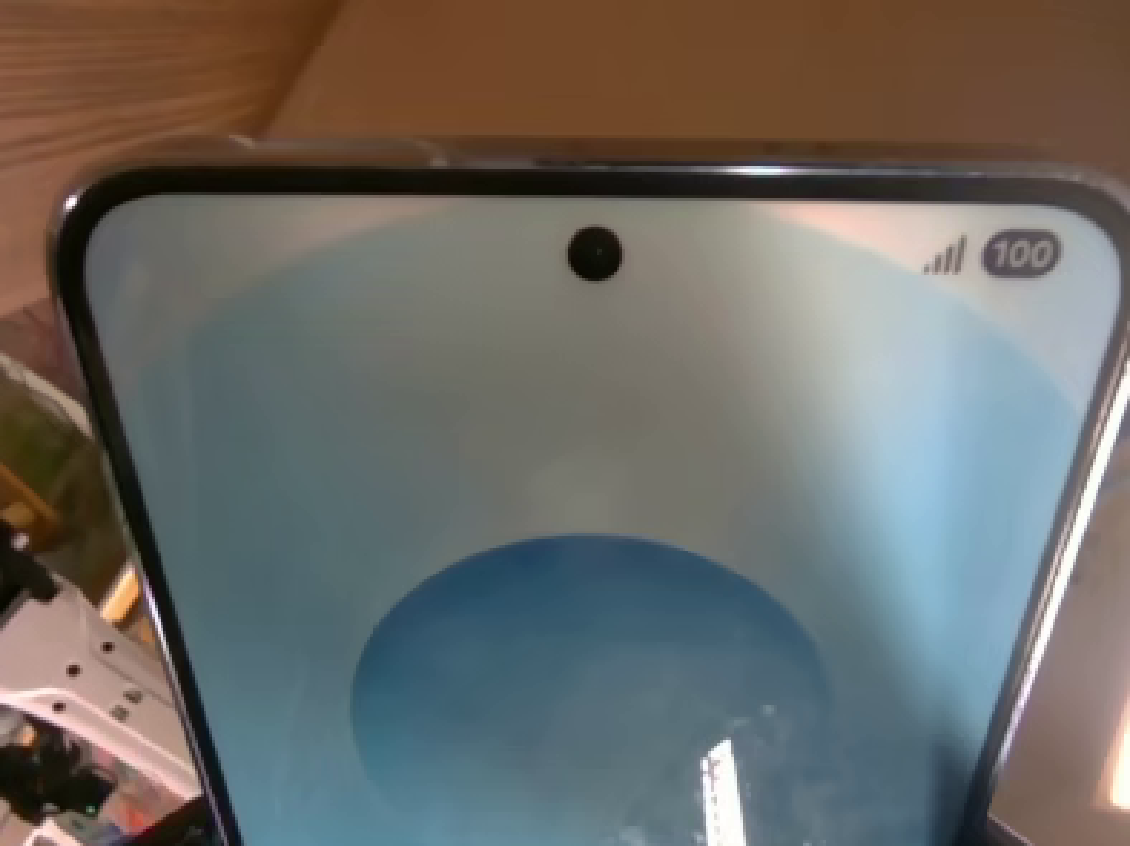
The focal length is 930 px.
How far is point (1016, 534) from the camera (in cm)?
7.0
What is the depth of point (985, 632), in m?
0.075
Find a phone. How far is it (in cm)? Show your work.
Pixel: (606, 440)
Endpoints: (150, 589), (1059, 589)
Size in the image = 1059 - 150 = 909 px
Real size ≈ 7.3 cm
Distance from the camera = focal length × real size / size in the image = 930 × 7.3 / 909 = 7.5 cm
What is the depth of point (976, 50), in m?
0.750
